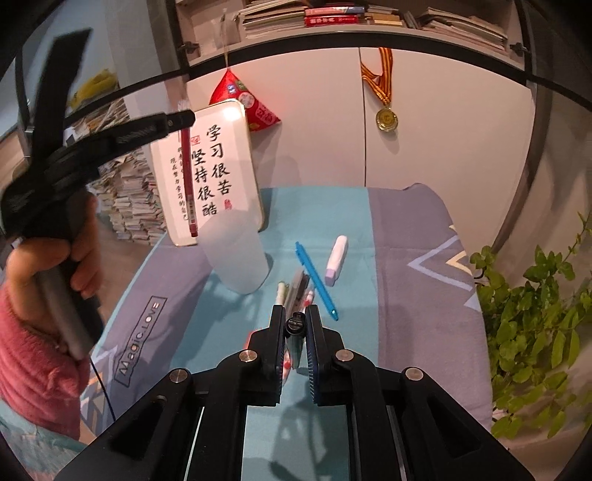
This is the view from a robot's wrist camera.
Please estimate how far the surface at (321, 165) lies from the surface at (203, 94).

43.1 centimeters

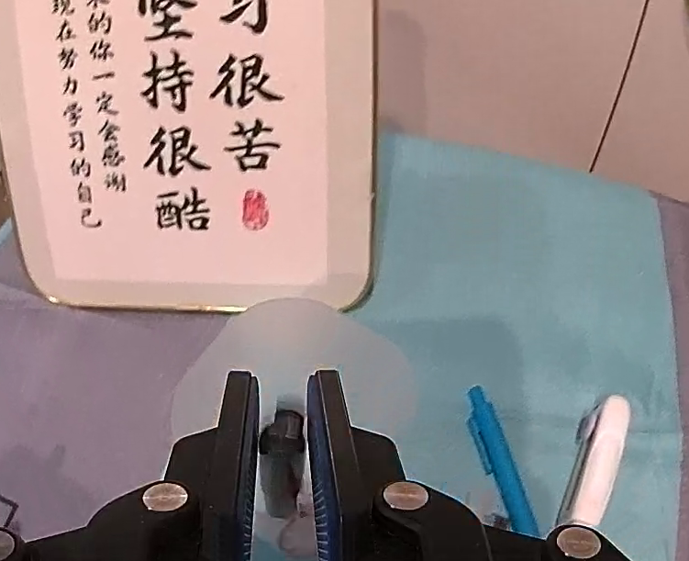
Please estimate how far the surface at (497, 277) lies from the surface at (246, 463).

24.7 centimeters

